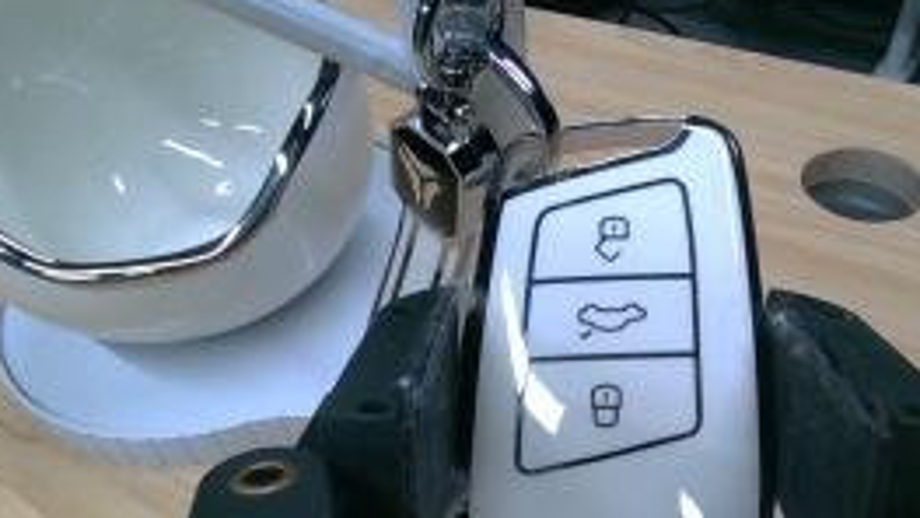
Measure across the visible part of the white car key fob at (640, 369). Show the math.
True span ~ 3.5 cm
Opposite edges: (477, 369), (757, 369)
Span in pixels = 757 - 477 = 280 px
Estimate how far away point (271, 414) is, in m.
0.235
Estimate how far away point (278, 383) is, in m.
0.243
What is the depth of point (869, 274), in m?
0.278
